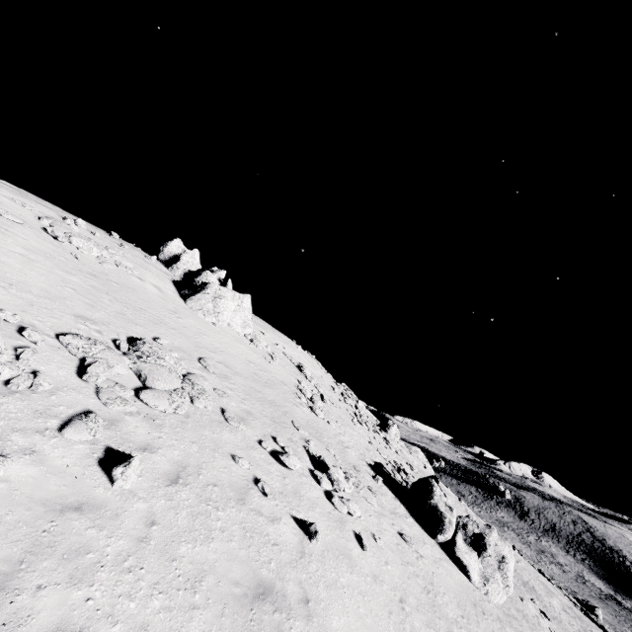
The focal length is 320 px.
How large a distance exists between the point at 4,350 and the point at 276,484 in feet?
28.4

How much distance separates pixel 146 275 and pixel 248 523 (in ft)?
58.4

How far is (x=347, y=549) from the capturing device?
1060 cm

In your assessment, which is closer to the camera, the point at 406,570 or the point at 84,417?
the point at 84,417

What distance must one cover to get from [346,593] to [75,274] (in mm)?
16090

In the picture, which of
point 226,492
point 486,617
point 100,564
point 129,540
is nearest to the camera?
point 100,564

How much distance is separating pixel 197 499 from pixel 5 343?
637 cm

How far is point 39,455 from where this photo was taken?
631 cm

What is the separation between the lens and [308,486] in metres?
12.4

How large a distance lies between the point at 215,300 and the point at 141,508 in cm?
1658

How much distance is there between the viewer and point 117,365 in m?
10.1

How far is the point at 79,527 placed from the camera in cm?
566

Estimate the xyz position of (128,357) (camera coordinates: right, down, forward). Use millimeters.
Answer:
(-6616, 1484, 11172)

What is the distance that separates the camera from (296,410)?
19.4 metres

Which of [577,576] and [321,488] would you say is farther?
[577,576]

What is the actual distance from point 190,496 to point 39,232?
15.5 metres

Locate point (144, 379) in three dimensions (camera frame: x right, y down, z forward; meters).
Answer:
(-5.77, 2.15, 10.65)

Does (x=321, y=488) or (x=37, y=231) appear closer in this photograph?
(x=321, y=488)

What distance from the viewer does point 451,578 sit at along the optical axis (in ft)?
47.2

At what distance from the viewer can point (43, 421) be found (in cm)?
701

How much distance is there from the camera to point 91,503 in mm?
6168

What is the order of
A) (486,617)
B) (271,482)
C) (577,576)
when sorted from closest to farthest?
(271,482), (486,617), (577,576)

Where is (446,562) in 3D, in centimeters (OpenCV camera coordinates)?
(646, 1216, 1559)
